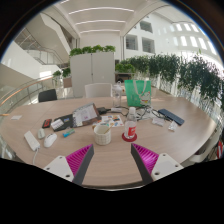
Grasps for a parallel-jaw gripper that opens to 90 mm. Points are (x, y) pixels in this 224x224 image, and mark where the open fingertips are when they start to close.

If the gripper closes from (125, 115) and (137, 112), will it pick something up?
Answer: Yes

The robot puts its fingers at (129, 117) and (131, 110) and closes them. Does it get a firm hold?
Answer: Yes

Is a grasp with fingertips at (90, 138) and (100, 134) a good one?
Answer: Yes

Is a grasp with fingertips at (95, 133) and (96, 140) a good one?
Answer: No

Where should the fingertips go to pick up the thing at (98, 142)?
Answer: [[93, 137], [111, 136]]

